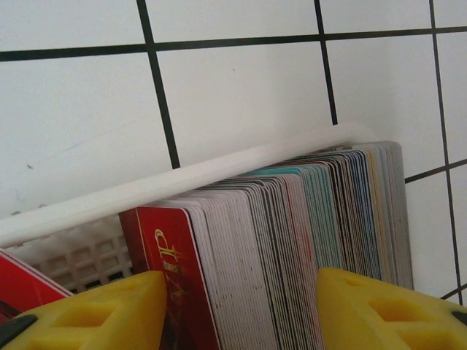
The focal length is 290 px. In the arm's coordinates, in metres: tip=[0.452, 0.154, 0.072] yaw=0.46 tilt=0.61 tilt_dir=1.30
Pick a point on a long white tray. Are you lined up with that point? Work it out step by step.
Long white tray: pixel (182, 186)
Going straight down, the gripper lands at: (236, 281)
Gap right in the picture ≈ -0.005 m
Gap up in the picture ≈ 0.029 m
Picture right, in the arm's axes = (cos(yaw), sin(yaw)) = (cos(0.46), sin(0.46)) = (0.896, 0.444)
Picture up, in the arm's axes = (-sin(yaw), cos(yaw)) = (-0.444, 0.896)
Move = gap right × picture right + gap up × picture up = -0.005 × (0.896, 0.444) + 0.029 × (-0.444, 0.896) = (-0.017, 0.024) m
New position = tip + move = (0.452, 0.154) + (-0.017, 0.024) = (0.435, 0.178) m
Distance to move = √((-0.017)² + 0.024²) = 0.029 m
Lined up (within 0.02 m)? 0.029 ≥ 0.02, so no
